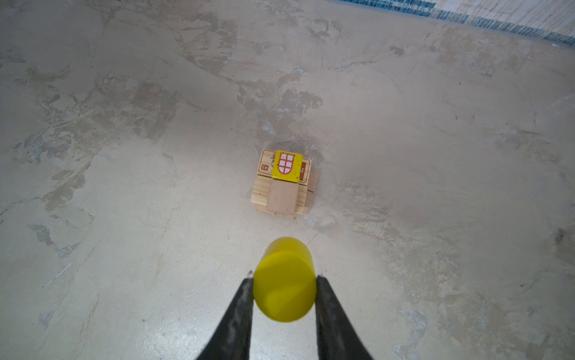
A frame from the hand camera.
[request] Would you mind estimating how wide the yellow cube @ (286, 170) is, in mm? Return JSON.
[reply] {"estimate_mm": 29}
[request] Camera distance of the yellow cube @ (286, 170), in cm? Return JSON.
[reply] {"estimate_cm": 21.1}
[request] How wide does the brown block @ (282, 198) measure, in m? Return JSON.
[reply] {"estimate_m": 0.029}
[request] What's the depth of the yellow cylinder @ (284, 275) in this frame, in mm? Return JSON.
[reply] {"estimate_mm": 93}
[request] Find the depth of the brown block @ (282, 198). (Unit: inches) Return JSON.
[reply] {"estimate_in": 8.1}
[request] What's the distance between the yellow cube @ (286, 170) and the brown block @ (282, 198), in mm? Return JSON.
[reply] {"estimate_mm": 27}
